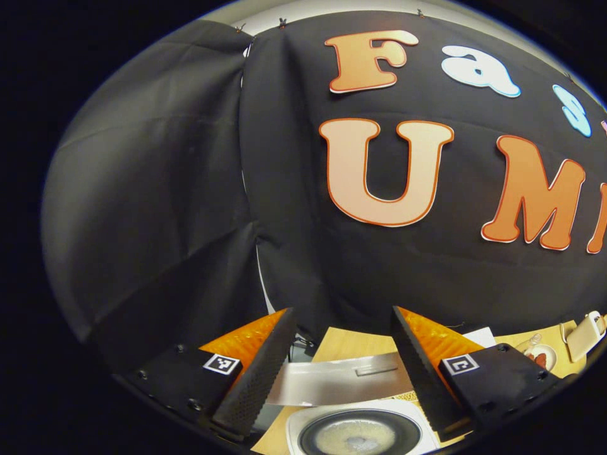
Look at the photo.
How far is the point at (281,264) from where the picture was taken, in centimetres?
The depth is 75.3 centimetres.
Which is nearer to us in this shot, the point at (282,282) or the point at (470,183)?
The point at (470,183), I think.
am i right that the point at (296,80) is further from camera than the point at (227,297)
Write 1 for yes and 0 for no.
0
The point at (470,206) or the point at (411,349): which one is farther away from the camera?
The point at (470,206) is more distant.
